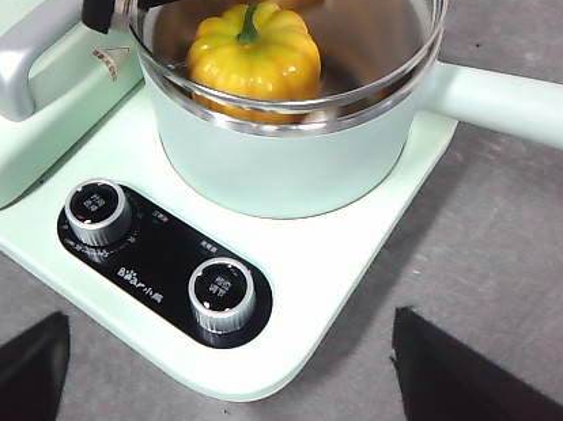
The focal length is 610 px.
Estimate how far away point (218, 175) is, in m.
0.327
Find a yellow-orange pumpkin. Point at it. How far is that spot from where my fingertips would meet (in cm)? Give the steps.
Where the fingertips would meet: at (233, 331), depth ≈ 12.3 cm
Yellow-orange pumpkin: at (254, 50), depth ≈ 34.6 cm
Forward = object depth - fingertip depth = 34.6 - 12.3 = 22.3 cm
Right of the fingertips ≈ 1.4 cm
Down from the fingertips ≈ -10.5 cm
Distance = √(forward² + right² + down²) = √(22.3² + 1.4² + (-10.5)²) = 24.7 cm
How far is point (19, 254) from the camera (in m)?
0.343
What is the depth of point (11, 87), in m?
0.334
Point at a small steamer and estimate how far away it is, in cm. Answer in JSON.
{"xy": [287, 167], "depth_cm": 30.2}
